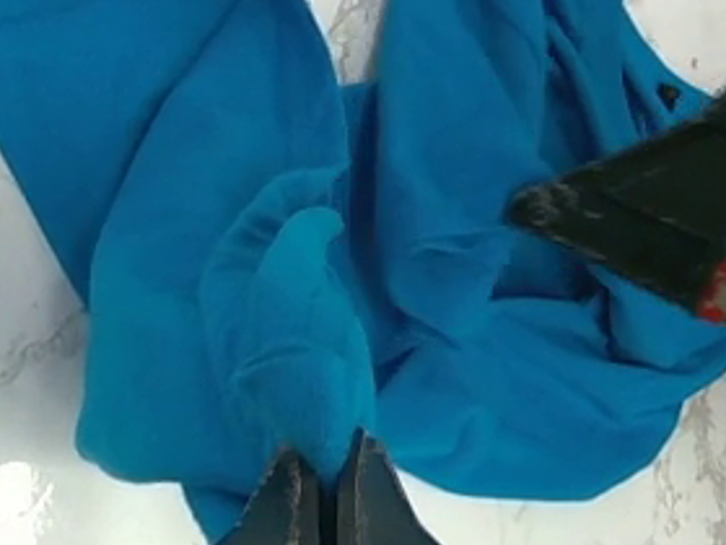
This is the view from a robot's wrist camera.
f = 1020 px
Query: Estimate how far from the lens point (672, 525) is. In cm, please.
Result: Point (672, 525) has a depth from the camera of 51.3cm.
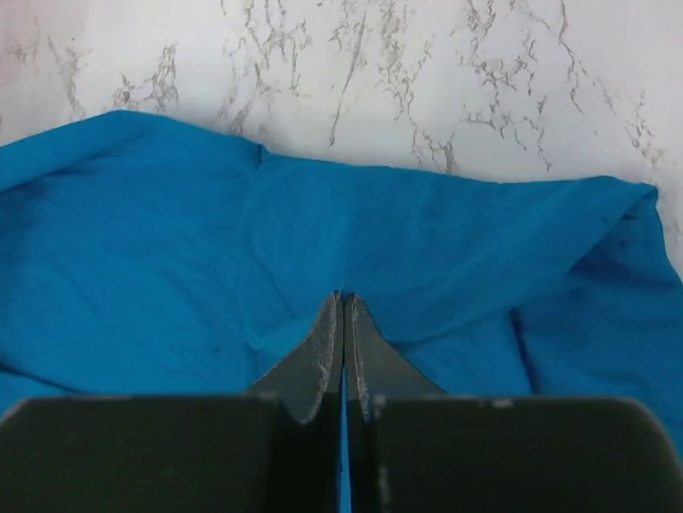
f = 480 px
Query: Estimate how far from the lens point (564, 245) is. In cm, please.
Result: Point (564, 245) has a depth from the camera of 22.6cm.
